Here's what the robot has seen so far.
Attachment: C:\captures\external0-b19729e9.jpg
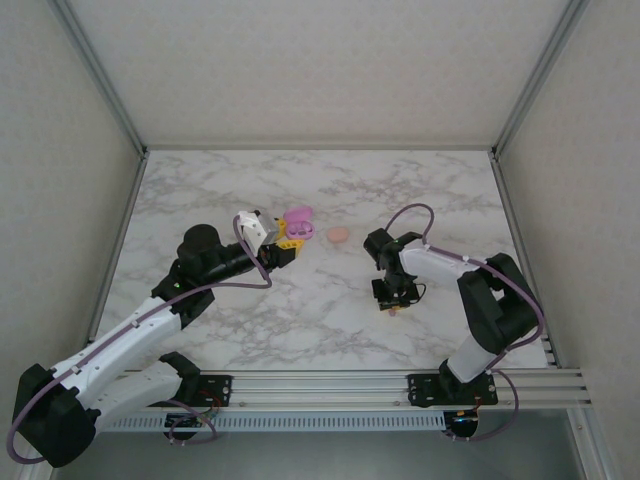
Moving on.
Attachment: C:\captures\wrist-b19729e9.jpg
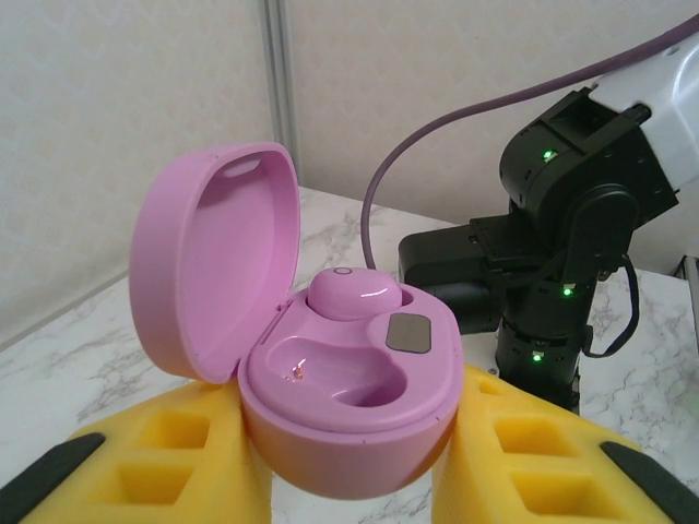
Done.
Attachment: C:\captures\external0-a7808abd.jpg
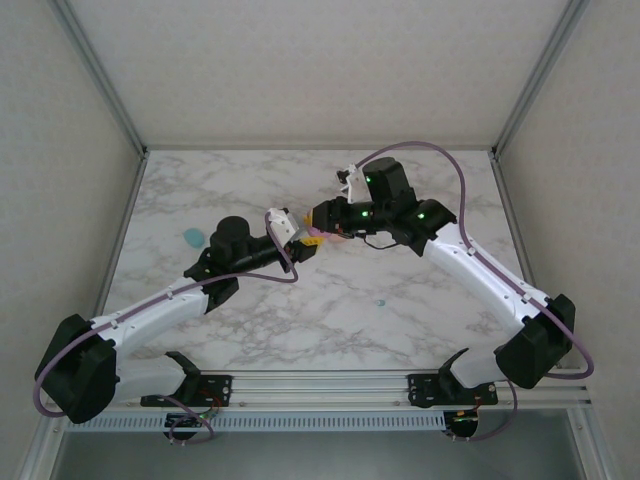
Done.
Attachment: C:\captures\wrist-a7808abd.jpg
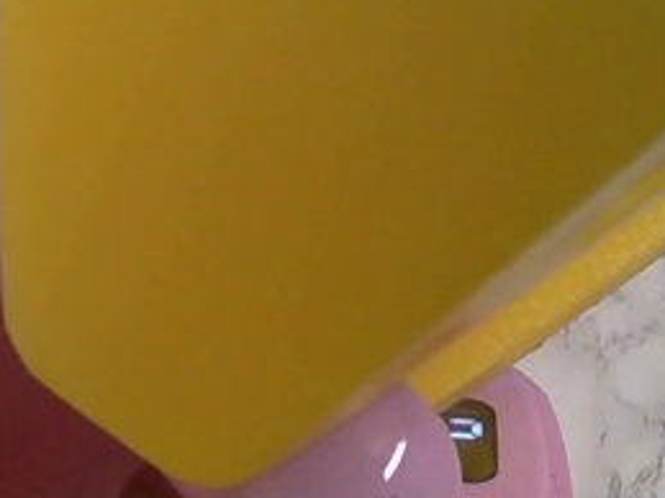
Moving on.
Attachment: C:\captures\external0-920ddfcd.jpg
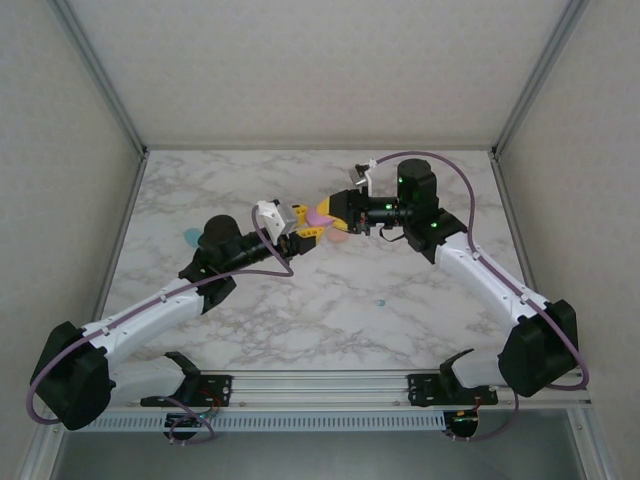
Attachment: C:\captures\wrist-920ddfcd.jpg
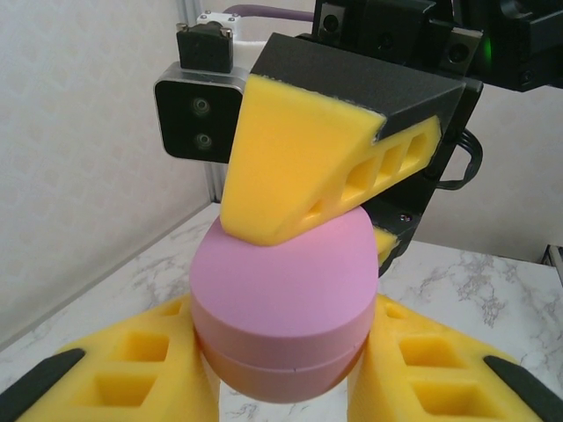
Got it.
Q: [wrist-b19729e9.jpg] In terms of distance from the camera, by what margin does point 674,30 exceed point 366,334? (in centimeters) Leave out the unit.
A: 13.3
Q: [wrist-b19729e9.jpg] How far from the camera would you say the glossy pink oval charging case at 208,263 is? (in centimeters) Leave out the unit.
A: 8.0
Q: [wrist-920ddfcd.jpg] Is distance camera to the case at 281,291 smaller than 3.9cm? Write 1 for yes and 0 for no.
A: 0
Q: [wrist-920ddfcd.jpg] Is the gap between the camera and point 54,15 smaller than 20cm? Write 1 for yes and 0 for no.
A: 0
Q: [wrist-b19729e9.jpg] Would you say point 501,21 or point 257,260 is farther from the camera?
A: point 501,21
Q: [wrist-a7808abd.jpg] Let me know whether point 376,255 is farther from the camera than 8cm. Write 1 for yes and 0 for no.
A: 0
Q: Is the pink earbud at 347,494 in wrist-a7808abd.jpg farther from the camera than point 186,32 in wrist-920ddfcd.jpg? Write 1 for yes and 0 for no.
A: 0
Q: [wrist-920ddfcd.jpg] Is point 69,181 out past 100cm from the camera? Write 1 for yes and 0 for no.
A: 0
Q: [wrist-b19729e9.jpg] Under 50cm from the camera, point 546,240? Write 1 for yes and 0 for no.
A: 1
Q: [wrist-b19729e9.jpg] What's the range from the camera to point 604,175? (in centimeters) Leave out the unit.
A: 21.0
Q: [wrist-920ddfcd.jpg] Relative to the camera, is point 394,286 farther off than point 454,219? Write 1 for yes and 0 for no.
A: 0
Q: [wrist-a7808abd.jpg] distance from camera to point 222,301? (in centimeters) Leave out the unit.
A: 4.2
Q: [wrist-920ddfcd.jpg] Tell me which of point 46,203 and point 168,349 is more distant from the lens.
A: point 46,203
